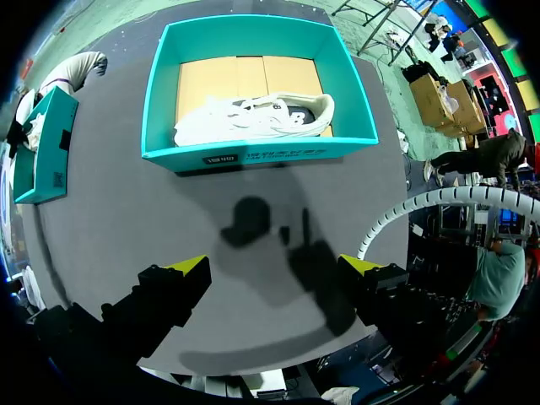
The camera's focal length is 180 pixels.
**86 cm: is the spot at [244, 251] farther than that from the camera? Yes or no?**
No.

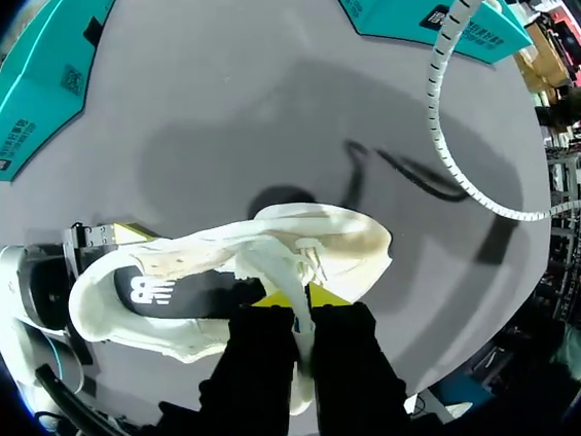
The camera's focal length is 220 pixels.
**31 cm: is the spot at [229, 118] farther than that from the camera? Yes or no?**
No.

